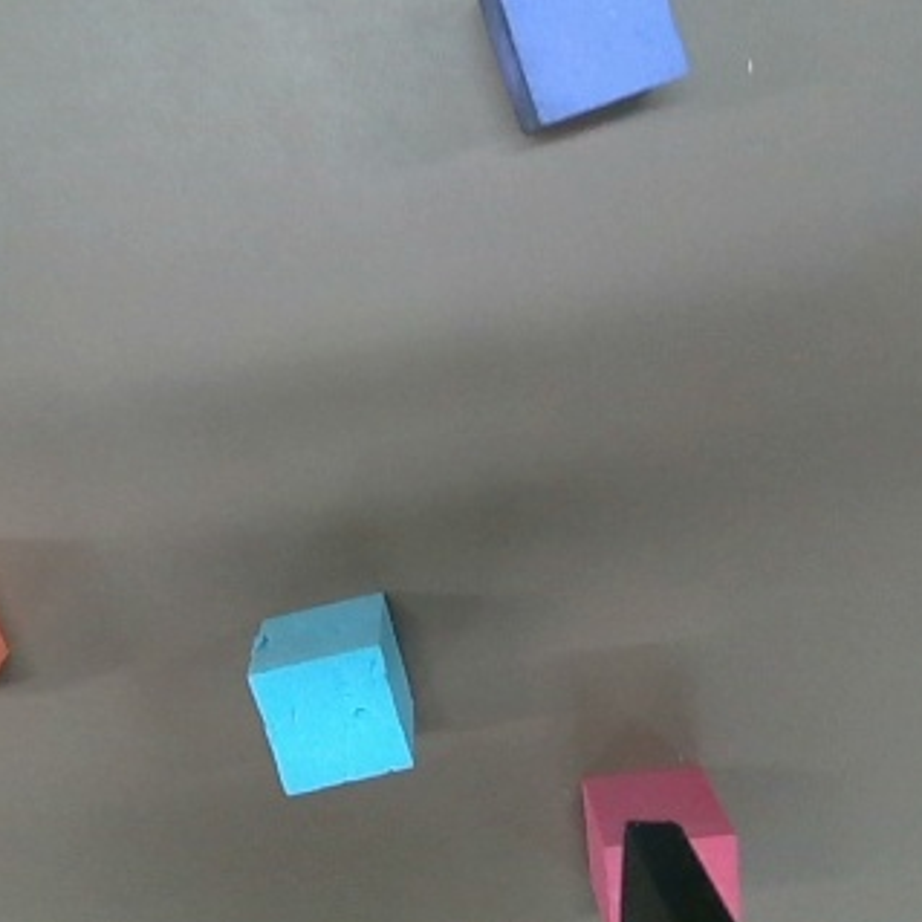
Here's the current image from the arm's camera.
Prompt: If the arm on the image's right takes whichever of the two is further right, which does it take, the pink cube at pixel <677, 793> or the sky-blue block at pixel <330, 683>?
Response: the pink cube

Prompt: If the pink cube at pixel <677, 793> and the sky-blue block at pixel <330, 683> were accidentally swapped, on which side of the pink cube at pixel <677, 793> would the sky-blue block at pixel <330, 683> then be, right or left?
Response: right

